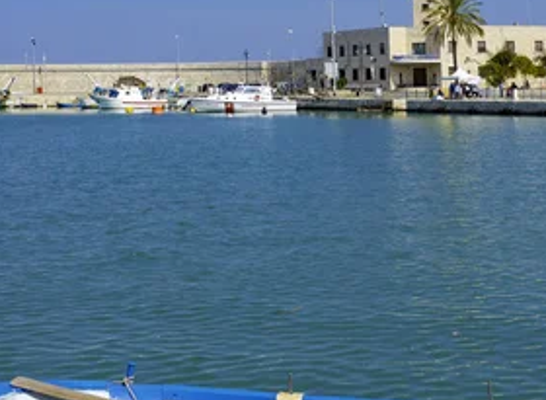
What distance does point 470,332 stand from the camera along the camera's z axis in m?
16.9

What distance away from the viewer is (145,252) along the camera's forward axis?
25.2m

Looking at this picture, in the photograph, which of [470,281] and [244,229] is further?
[244,229]

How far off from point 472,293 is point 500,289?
574 mm

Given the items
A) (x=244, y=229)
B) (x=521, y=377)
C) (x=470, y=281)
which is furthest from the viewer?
(x=244, y=229)

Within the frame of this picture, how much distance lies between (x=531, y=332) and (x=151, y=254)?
10218 millimetres

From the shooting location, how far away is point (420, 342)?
1635 centimetres

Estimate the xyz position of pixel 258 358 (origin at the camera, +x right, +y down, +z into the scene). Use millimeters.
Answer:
(-184, 2026, 15708)

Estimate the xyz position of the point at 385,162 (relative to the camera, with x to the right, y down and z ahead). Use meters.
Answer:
(4.55, -1.50, 49.38)

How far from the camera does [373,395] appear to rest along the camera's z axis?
1384cm

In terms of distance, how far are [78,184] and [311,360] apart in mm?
28014

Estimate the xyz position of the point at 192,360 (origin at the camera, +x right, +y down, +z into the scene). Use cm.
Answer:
(-103, 204, 1573)

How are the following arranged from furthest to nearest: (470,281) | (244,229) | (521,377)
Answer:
(244,229) → (470,281) → (521,377)

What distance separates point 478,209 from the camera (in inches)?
1252

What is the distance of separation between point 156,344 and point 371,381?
347 centimetres

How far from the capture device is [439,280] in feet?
69.4

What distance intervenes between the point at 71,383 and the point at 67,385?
7cm

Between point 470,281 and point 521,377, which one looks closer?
point 521,377

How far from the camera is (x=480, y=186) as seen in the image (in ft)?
125

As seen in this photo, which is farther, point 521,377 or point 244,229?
point 244,229

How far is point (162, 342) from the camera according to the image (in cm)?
1671

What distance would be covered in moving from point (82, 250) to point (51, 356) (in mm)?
9704

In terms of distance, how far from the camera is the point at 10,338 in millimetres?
17189
